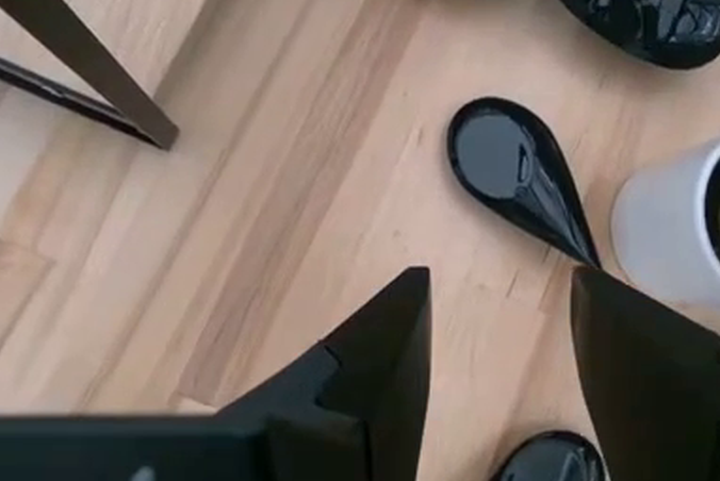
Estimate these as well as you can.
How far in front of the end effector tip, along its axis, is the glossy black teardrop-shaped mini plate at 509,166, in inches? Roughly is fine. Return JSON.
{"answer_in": 7}
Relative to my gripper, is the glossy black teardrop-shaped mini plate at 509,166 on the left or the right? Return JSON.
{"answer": "right"}
